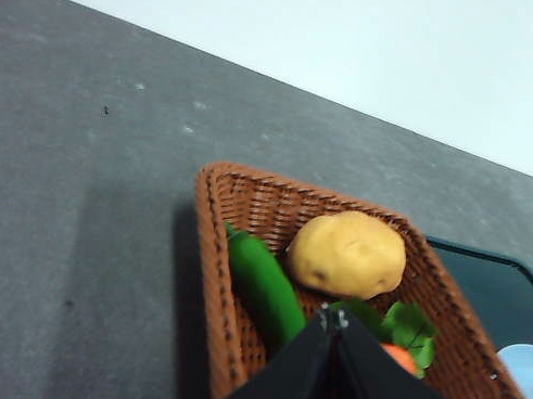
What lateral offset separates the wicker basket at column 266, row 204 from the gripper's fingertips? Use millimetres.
51 millimeters left.
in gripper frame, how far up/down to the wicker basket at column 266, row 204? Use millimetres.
45 millimeters down.
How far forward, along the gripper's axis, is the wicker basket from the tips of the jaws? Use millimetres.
239 millimeters.
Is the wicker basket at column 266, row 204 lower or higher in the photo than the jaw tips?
Higher.
